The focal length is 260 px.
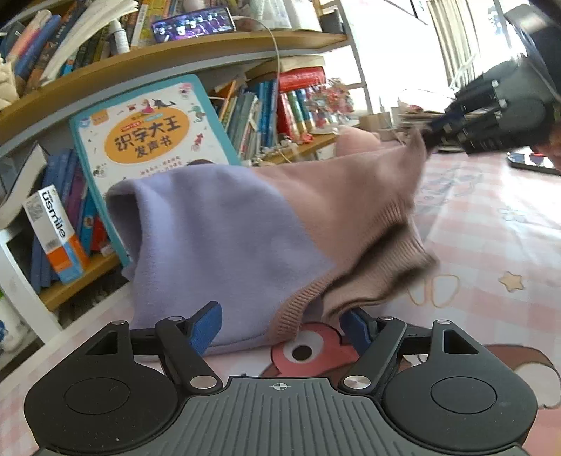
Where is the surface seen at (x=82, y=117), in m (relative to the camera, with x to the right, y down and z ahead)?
(-0.317, -0.199, 0.294)

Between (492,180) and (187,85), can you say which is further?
(187,85)

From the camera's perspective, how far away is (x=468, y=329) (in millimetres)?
139

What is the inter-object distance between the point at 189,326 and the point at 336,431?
0.074m

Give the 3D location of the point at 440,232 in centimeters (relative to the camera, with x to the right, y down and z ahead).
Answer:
(16.7, -1.0, 23.9)

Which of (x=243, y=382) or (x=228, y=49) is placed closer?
(x=243, y=382)

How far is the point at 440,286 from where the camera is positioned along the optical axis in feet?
0.597

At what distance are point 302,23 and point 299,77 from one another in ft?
0.568

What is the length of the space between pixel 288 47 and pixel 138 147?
1.612ft

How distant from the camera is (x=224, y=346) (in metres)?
0.184

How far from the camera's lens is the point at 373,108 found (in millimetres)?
683

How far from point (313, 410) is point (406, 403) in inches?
0.88

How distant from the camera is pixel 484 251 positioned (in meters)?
0.194

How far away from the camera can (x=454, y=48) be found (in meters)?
2.167

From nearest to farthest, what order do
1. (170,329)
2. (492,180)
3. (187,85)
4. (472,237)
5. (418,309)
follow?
(170,329) → (418,309) → (472,237) → (492,180) → (187,85)

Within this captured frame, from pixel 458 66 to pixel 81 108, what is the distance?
3.953 m

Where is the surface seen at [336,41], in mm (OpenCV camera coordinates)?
(163, -593, 598)

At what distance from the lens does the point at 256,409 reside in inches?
1.98

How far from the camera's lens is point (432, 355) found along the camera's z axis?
0.065 metres

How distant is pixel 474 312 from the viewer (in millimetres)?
148

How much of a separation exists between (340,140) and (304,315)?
1.362 ft

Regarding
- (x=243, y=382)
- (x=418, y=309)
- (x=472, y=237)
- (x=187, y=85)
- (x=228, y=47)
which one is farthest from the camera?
(x=228, y=47)

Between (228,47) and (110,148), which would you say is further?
(228,47)
